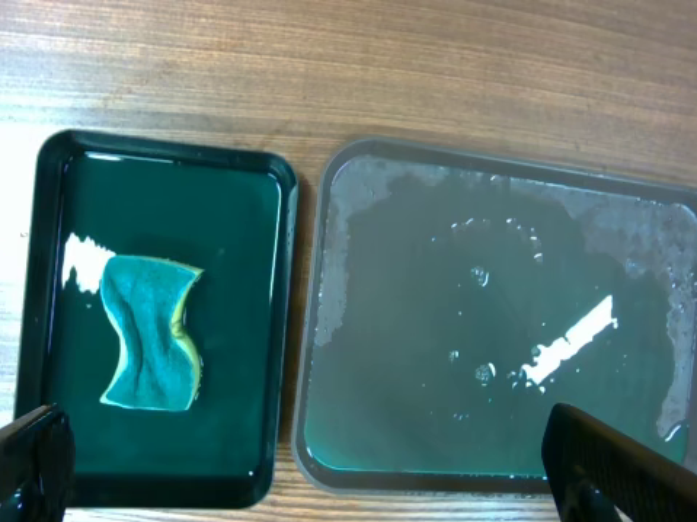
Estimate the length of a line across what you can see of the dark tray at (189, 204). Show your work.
True size ≈ 19.6 cm
Edge pixels: (23, 313), (284, 336)
Apparent size = sqrt((284 - 23)^2 + (336 - 313)^2) = 262 px
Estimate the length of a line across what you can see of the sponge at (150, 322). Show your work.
True size ≈ 11.2 cm
Edge pixels: (149, 409), (151, 257)
Apparent size = sqrt((151 - 149)^2 + (409 - 257)^2) = 152 px
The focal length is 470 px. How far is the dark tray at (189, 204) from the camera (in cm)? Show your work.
Distance = focal length * true size / apparent size = 470 * 19.6 / 262 = 35.2 cm
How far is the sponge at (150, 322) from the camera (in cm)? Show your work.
Distance = focal length * true size / apparent size = 470 * 11.2 / 152 = 34.6 cm
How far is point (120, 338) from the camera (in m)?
0.344
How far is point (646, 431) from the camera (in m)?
0.450
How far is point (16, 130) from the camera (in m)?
0.362
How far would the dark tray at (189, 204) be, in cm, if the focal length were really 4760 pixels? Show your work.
Distance = focal length * true size / apparent size = 4760 * 19.6 / 262 = 356.1 cm
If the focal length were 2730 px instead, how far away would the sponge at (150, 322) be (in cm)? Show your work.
Distance = focal length * true size / apparent size = 2730 * 11.2 / 152 = 201.2 cm
